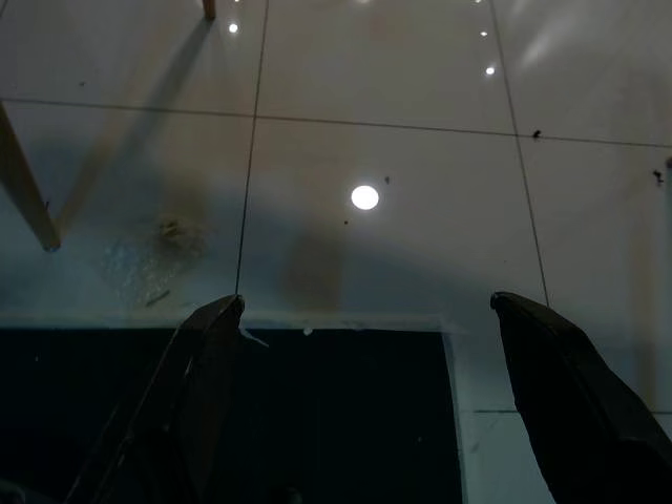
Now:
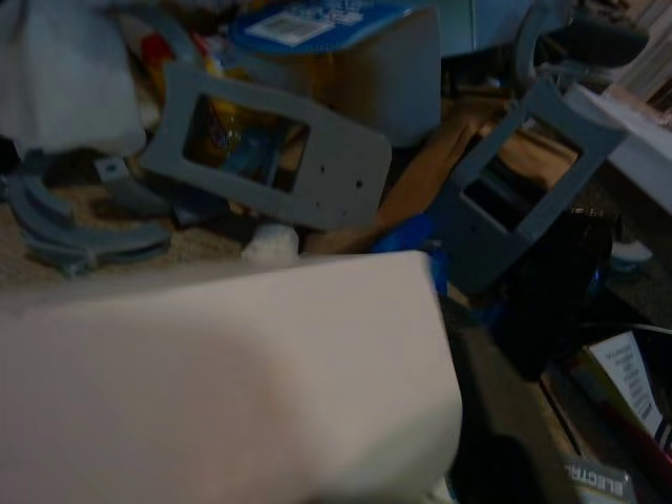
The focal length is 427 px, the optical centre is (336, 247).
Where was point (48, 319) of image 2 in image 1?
moved
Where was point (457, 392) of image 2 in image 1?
moved
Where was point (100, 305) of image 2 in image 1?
moved
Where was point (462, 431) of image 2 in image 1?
on the gripper
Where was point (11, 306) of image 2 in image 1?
on the gripper
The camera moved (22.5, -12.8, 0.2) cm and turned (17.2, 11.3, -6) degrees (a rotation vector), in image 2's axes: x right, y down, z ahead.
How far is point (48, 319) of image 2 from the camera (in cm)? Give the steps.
Match in image 1: it moved, so can't triangulate
Depth by eye ≈ 6.0 cm
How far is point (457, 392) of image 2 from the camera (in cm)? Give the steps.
Match in image 1: it moved, so can't triangulate
Depth by eye ≈ 6.8 cm
